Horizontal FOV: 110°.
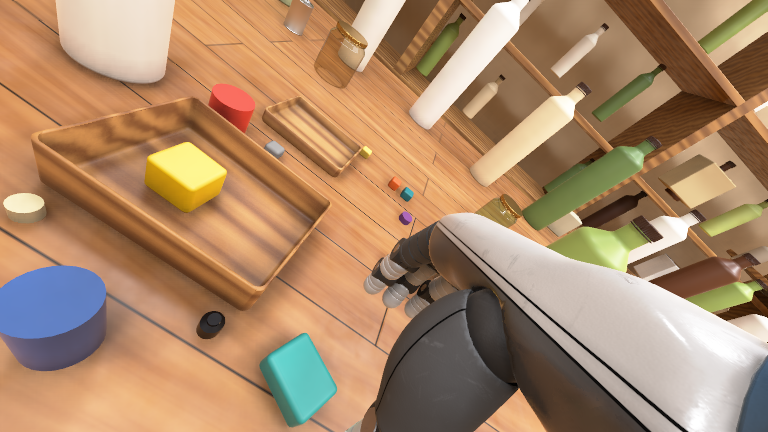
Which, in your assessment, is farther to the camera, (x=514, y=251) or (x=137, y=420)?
(x=137, y=420)

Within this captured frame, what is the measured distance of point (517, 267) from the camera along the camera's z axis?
0.10m

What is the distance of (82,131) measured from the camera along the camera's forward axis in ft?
0.89

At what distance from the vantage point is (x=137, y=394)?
22.6cm

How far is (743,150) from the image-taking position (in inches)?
62.88

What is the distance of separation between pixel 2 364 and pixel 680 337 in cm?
37.2

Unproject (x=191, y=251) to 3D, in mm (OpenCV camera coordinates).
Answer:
(-185, 34, 263)

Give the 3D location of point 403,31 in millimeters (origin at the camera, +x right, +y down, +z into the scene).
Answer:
(149, -1412, 2094)

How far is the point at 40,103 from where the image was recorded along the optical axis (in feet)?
1.02

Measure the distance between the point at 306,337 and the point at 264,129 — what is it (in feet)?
1.27

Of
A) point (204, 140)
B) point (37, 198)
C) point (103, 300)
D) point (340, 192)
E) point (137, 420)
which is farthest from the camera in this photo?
point (340, 192)

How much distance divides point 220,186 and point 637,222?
668 mm

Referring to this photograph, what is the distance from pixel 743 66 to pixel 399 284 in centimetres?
230.1

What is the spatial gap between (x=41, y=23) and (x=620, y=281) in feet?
2.17

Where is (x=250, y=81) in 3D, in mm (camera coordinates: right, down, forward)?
(-280, -282, 574)

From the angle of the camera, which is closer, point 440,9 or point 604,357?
point 604,357

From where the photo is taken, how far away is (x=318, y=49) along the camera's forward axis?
903 millimetres

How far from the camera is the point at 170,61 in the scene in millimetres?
470

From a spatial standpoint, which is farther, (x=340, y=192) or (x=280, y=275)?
(x=340, y=192)

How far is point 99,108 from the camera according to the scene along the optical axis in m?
0.35

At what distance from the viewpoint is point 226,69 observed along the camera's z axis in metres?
0.55

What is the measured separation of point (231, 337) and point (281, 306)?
63 mm

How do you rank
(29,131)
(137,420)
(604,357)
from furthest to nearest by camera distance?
(29,131)
(137,420)
(604,357)
